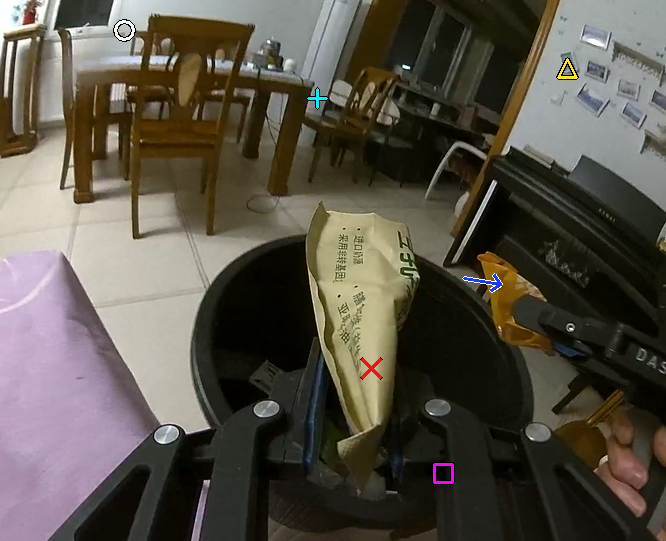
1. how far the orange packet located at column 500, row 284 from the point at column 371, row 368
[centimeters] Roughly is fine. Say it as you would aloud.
Fourteen centimetres.
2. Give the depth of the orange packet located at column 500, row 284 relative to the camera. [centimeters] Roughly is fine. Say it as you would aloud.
Eighteen centimetres.
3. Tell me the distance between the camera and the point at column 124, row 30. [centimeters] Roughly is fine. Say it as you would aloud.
One hundred eighty-nine centimetres.
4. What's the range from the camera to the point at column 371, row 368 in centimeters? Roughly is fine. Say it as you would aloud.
Eight centimetres.
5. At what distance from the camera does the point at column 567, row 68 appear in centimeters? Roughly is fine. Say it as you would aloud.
One hundred thirty-two centimetres.
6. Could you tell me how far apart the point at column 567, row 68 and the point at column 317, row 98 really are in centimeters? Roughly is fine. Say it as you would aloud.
Two hundred thirty-six centimetres.
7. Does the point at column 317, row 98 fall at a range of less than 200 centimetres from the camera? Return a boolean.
False
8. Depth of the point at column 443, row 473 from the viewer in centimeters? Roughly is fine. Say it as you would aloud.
Six centimetres.
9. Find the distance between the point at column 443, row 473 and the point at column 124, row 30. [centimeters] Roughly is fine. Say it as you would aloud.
Three hundred forty-five centimetres.
